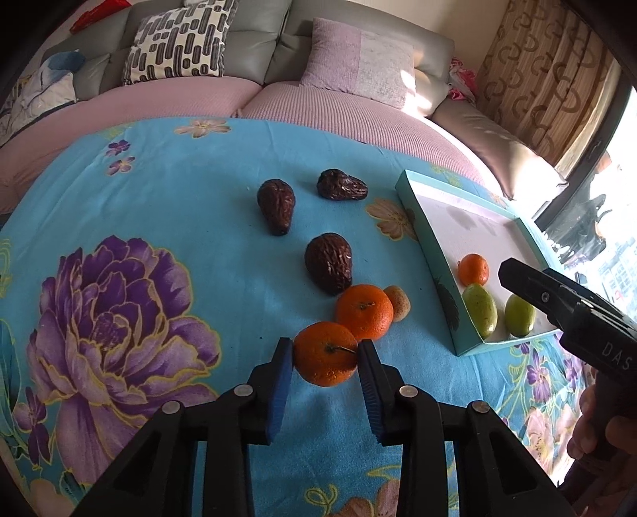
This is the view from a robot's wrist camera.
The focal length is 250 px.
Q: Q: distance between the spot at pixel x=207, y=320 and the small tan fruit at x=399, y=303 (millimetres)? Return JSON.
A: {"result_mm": 132}
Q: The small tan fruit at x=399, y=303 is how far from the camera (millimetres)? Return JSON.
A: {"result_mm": 170}
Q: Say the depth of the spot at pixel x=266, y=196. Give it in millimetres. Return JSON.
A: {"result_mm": 195}
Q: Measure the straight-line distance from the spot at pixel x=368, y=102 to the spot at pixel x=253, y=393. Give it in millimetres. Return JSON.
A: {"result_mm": 735}
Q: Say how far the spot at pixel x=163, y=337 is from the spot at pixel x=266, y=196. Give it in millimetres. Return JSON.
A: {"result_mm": 137}
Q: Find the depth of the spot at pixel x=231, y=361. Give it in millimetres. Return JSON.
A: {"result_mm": 133}
